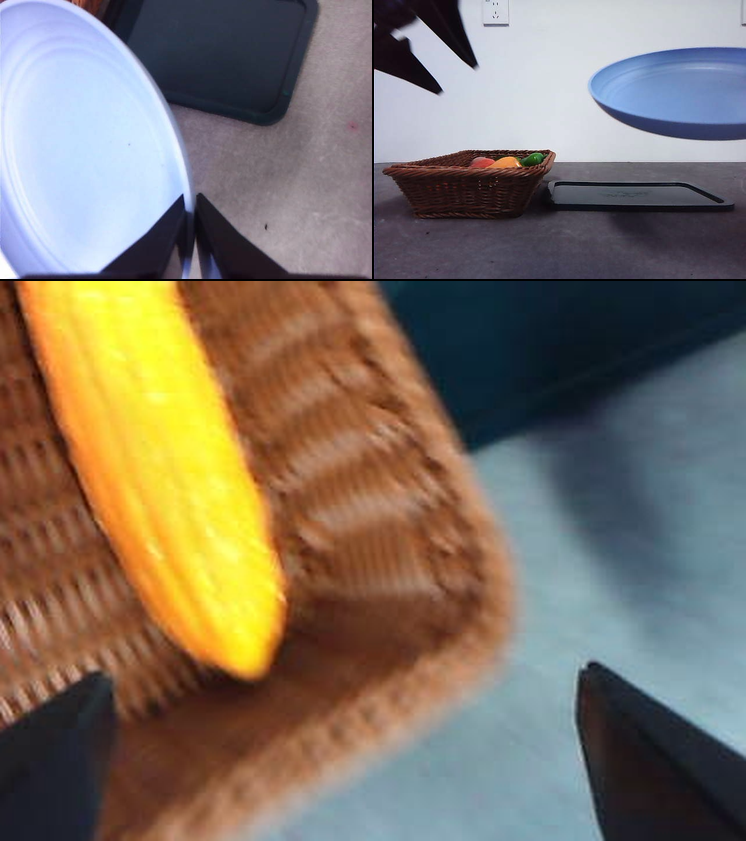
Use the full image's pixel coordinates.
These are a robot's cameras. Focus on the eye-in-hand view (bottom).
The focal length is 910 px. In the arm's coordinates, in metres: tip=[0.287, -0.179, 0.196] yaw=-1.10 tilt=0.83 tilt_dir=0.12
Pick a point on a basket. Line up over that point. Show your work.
Basket: pixel (376, 573)
Where the gripper would land: (187, 772)
Gap right in the picture ≈ 0.059 m
Gap up in the picture ≈ 0.064 m
Picture right, in the arm's axes = (cos(yaw), sin(yaw)) = (cos(-1.10), sin(-1.10)) = (0.454, -0.891)
Picture up, in the arm's axes = (-sin(yaw), cos(yaw)) = (0.891, 0.454)
Move = gap right × picture right + gap up × picture up = 0.059 × (0.454, -0.891) + 0.064 × (0.891, 0.454) = (0.084, -0.024) m
New position = tip + move = (0.287, -0.179) + (0.084, -0.024) = (0.371, -0.203) m
Length of the move = √(0.084² + (-0.024)²) = 0.087 m
Lined up before the move (within 0.02 m)? 0.087 ≥ 0.02, so no
